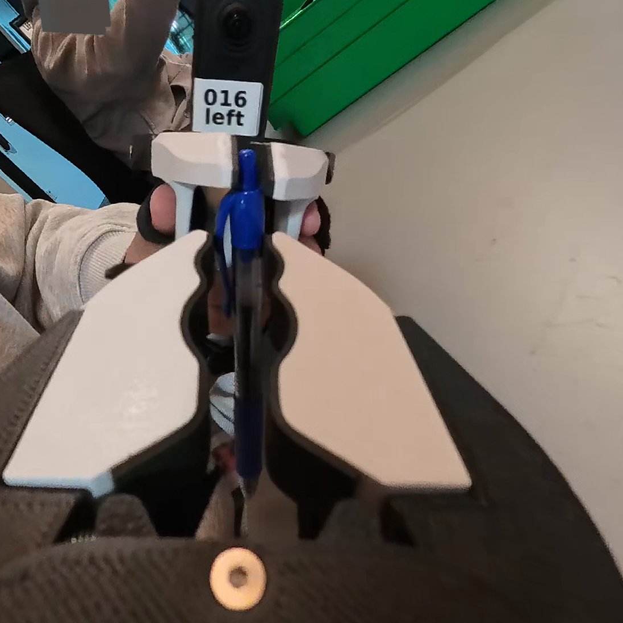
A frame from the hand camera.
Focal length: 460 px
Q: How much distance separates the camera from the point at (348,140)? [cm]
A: 40.4
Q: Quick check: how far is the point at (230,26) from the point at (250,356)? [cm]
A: 17.7
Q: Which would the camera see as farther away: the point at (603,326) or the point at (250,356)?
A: point at (603,326)
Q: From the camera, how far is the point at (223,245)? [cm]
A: 13.5
